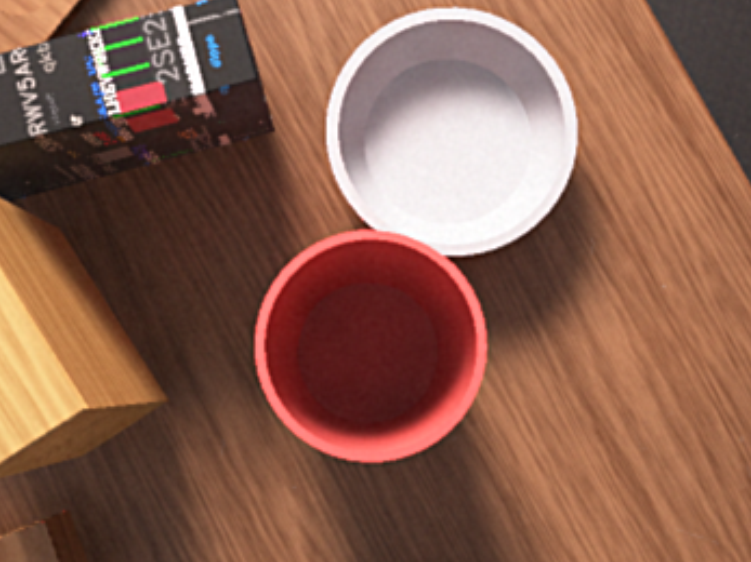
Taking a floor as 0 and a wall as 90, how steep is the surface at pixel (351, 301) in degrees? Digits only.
0
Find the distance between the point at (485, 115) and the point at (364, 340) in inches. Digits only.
3.9
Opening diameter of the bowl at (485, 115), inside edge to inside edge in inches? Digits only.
3.4
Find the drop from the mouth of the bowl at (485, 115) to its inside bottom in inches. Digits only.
0.8
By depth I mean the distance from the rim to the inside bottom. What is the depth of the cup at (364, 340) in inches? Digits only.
4.1
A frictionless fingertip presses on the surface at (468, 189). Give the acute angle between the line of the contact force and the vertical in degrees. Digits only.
0
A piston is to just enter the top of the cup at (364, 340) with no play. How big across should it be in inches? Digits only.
2.6
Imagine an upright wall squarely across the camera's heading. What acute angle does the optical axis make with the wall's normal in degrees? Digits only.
86
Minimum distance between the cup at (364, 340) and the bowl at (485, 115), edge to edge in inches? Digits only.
0.4
